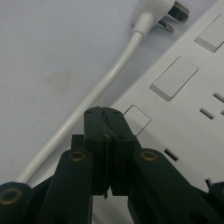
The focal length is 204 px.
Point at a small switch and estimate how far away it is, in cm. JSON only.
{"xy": [137, 119], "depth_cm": 11.6}
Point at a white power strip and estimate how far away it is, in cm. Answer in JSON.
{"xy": [213, 107], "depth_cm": 11.3}
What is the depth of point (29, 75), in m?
0.165
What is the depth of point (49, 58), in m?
0.168
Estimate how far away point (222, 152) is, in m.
0.105
